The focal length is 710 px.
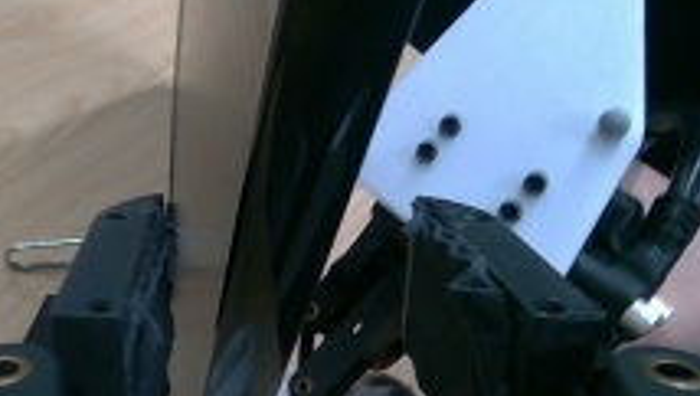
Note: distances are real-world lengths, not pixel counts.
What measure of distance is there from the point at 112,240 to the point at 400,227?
0.12m

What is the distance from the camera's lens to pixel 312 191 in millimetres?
73

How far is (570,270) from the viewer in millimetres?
151

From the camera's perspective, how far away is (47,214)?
0.31 m

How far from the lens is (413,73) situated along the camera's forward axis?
15.4 centimetres

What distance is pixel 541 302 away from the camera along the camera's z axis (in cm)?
8.1

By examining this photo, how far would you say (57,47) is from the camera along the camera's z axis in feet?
1.27

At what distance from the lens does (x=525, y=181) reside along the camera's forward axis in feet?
0.47

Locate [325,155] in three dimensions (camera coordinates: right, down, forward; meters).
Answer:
(-0.003, -0.004, 0.070)

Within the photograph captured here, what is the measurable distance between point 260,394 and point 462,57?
88 millimetres

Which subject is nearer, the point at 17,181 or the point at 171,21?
the point at 17,181

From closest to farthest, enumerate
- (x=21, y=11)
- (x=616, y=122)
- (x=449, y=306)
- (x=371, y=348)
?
(x=449, y=306), (x=616, y=122), (x=371, y=348), (x=21, y=11)

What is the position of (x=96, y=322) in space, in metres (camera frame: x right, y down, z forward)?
(-0.026, 0.013, 0.071)

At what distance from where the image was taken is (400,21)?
2.53 inches

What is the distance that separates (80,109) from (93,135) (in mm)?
19

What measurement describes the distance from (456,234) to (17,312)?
233 millimetres

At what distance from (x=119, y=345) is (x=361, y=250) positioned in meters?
0.14

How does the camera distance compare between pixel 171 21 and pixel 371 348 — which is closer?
pixel 371 348

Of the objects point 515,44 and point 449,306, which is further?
point 515,44

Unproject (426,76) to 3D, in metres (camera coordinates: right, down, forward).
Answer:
(0.015, -0.025, 0.153)

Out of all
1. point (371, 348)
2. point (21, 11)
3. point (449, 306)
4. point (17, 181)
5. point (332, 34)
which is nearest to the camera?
point (332, 34)

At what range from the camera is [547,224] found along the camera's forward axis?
0.470 feet

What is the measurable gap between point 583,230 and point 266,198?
85 mm
